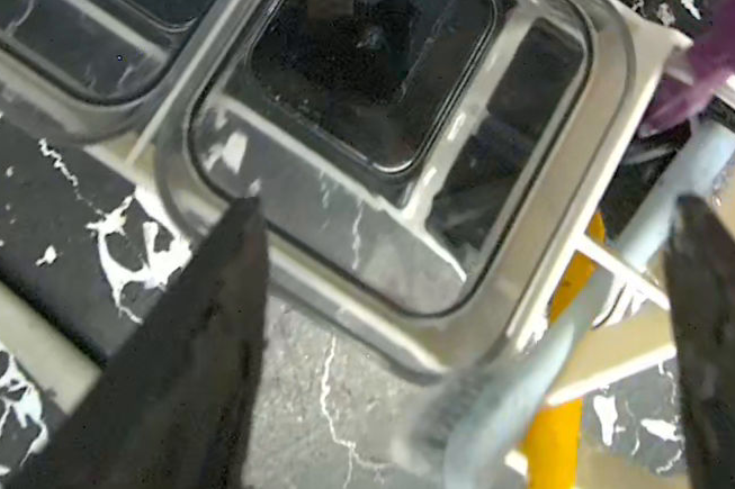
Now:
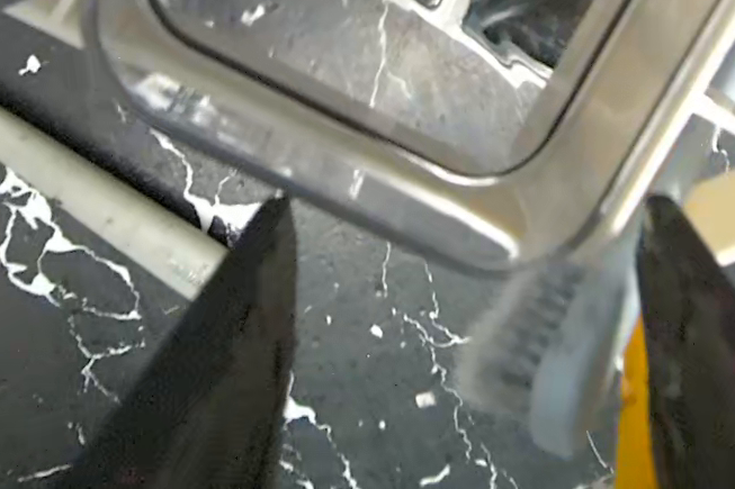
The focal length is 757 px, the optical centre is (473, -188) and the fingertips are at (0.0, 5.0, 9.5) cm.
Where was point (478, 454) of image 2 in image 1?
out of view
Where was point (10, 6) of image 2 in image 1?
[91, 146]
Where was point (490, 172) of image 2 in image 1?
[431, 314]
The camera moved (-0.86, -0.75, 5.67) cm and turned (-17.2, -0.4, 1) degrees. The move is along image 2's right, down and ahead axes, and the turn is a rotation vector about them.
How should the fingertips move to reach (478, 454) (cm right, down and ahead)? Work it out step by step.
Match in image 1: out of view, so can't triangulate
Estimated depth ≈ 23.9 cm
Right of the camera ≈ 0.2 cm
Down from the camera ≈ 19.1 cm
From the fingertips = (right, down, depth) - fingertips = (0.2, 19.1, 23.9) - (0.0, 5.0, 9.5) = (0.2, 14.1, 14.4) cm
Between the fingers? no
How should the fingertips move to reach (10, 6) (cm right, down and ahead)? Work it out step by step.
Match in image 1: (91, 146)
Lens distortion: small
With the camera's turn undone = (91, 146) rotated by (17.2, 0.4, -1) degrees = (131, -95)
Parallax in x = 131 - 10 = 121 px
Pixels from centre = 131 - 473 = -342 px
Depth = (focal length * move right - pixels from centre * move ahead) / parallax = (757 * (-0.86) - (-342) * 5.67) / 121 = (-651.02 - (-1939.14)) / 121 = 1288.12 / 121 = 10.6 cm
Right of the camera = (x - centre x) * depth / focal length = (10 - 473) * 10.6 / 757 = -6.5 cm
Down from the camera = (y - centre y) * depth / focal length = (6 - (-188)) * 10.6 / 757 = 2.7 cm
From the fingertips = (right, down, depth) - fingertips = (-6.5, 2.7, 10.6) - (0.0, 5.0, 9.5) = (-6.5, -2.3, 1.1) cm
Between the fingers? no
